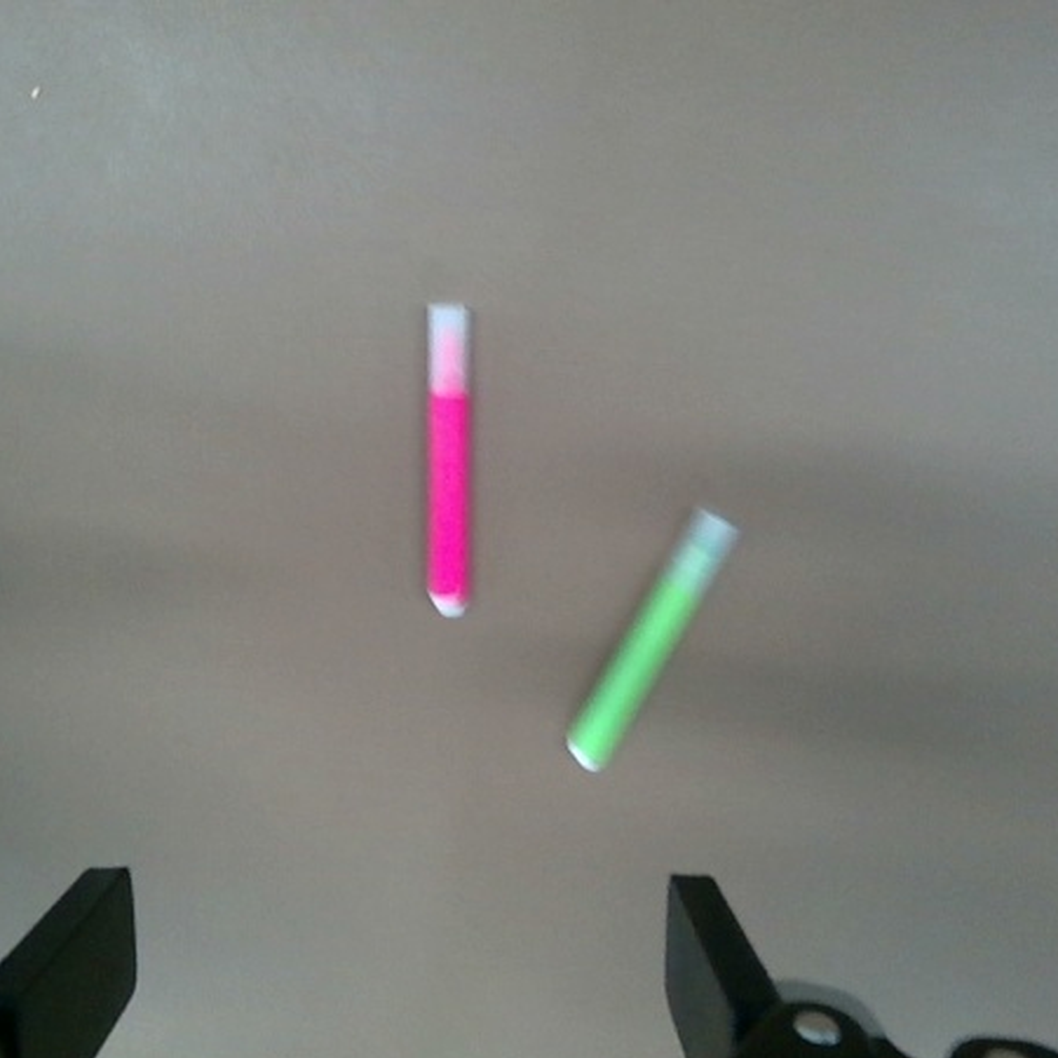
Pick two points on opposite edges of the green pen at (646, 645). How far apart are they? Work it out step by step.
True size: about 13.2 cm
Edge pixels: (580, 762), (720, 518)
Apparent size = sqrt((720 - 580)^2 + (762 - 518)^2) = 281 px
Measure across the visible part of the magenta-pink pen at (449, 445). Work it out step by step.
True size: about 13.5 cm
Edge pixels: (449, 306), (449, 615)
Apparent size = 615 - 306 = 309 px
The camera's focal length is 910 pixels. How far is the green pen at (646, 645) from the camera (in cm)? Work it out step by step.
Distance = focal length * true size / apparent size = 910 * 13.2 / 281 = 42.7 cm
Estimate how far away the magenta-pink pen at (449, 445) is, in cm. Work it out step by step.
Distance = focal length * true size / apparent size = 910 * 13.5 / 309 = 39.8 cm
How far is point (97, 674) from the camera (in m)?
0.438
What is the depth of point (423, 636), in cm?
42.3
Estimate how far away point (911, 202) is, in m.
0.353
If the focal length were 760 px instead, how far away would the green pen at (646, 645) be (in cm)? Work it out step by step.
Distance = focal length * true size / apparent size = 760 * 13.2 / 281 = 35.7 cm
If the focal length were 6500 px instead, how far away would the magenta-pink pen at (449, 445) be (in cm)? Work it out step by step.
Distance = focal length * true size / apparent size = 6500 * 13.5 / 309 = 284.0 cm
